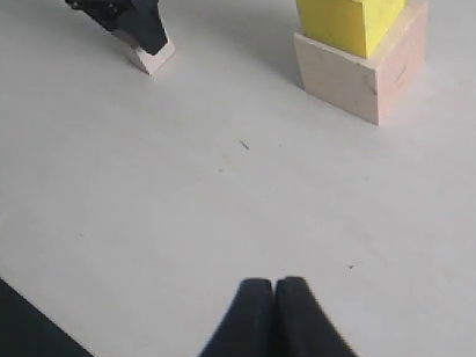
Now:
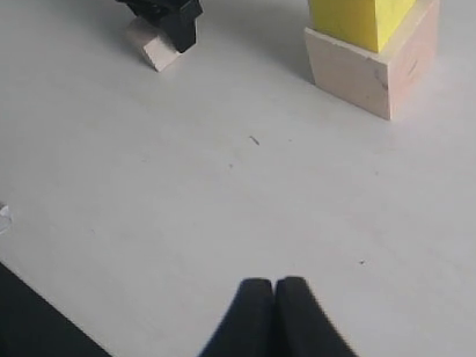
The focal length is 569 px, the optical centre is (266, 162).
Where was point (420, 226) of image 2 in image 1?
[409, 230]
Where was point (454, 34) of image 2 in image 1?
[442, 39]
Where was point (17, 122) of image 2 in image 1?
[6, 126]
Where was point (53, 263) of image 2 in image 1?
[42, 269]
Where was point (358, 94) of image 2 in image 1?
[347, 99]
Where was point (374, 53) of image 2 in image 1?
[363, 59]
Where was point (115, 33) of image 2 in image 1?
[104, 37]
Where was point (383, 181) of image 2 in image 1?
[373, 185]
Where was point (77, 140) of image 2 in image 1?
[66, 145]
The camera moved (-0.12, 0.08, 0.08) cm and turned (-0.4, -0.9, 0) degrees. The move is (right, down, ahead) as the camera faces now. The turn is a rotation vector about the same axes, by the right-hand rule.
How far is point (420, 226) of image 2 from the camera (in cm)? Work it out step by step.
In image 1: (409, 230)
Lens distortion: small
Without the rotation = (409, 230) rotated by (0.4, 0.9, 0) degrees = (418, 226)
Disparity in x = 418 - 420 = -2 px, too small to triangulate
Estimated depth: about 44.6 cm
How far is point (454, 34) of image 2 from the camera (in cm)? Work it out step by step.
In image 1: (442, 39)
Lens distortion: small
Without the rotation = (442, 39) rotated by (0.4, 0.9, 0) degrees = (452, 34)
Disparity in x = 452 - 454 = -2 px, too small to triangulate
Estimated depth: about 52.5 cm
